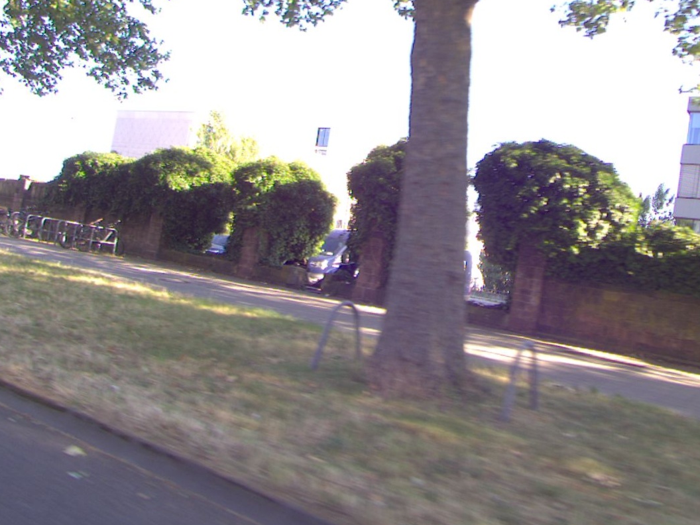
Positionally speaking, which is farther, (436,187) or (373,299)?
(373,299)

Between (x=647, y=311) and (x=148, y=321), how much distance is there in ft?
33.1

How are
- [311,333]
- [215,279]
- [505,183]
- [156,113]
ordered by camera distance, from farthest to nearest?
[156,113] > [215,279] > [505,183] > [311,333]

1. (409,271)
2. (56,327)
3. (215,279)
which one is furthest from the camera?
(215,279)

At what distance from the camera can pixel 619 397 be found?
814cm

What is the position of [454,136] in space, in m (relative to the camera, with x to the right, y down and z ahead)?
(1.08, -1.24, 6.58)

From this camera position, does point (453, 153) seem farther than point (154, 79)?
No

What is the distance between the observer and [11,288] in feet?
34.7

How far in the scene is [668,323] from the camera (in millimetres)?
13281

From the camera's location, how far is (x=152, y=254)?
23880mm

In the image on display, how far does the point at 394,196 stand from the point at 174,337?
995 centimetres

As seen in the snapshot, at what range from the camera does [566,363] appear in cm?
1104

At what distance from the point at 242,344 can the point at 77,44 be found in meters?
12.4

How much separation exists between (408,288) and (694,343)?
933 centimetres

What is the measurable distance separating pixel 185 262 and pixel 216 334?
1452 centimetres

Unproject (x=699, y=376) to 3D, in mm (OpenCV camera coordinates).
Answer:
(6680, 2102, 11848)

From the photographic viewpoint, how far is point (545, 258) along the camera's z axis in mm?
14973

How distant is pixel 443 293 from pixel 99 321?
183 inches

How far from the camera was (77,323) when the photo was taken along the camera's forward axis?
8361mm

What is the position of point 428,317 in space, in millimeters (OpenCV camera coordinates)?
(785, 517, 6404)

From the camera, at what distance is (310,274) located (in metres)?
22.2

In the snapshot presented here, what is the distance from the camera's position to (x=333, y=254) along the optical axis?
22.9m
